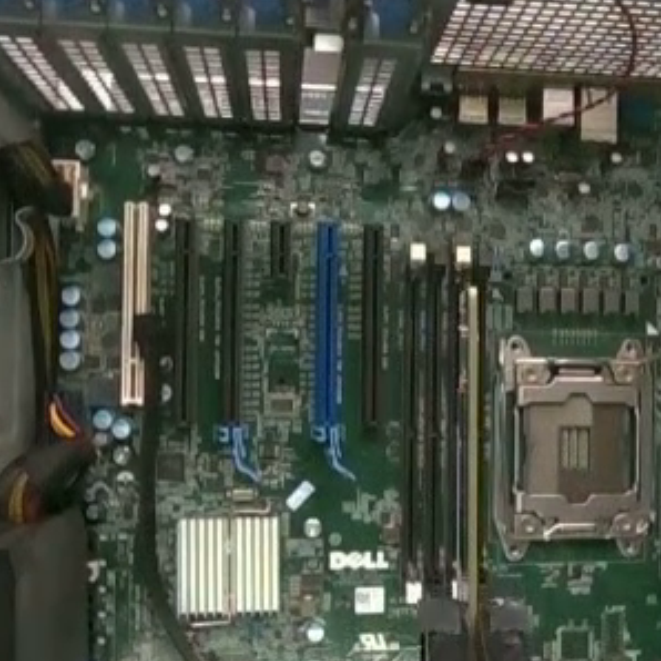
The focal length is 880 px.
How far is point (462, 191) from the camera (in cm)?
40.6
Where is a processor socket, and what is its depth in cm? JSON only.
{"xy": [575, 415], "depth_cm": 40.8}
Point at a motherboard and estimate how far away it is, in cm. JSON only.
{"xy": [458, 360], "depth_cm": 40.2}
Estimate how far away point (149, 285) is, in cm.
37.4
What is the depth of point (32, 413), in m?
0.364
